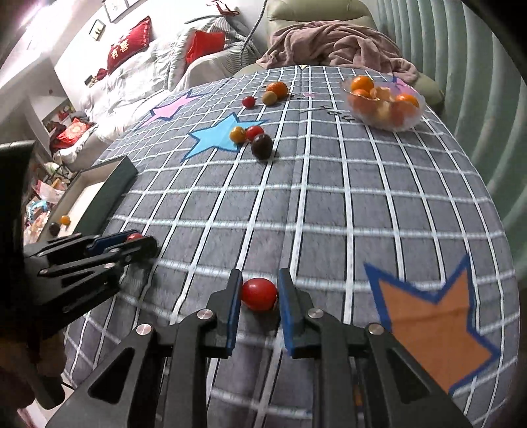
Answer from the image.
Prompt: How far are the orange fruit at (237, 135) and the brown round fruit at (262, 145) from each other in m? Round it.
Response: 0.05 metres

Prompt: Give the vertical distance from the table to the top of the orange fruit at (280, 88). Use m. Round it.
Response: 0.03 metres

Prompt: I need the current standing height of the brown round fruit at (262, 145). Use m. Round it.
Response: 0.02 metres

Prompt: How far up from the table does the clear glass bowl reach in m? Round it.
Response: 0.04 metres

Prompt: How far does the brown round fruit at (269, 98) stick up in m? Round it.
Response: 0.02 metres

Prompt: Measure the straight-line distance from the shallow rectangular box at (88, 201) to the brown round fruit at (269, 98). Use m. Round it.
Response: 0.37 metres

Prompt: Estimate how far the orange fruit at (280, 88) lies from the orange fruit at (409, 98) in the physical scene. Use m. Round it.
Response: 0.21 metres

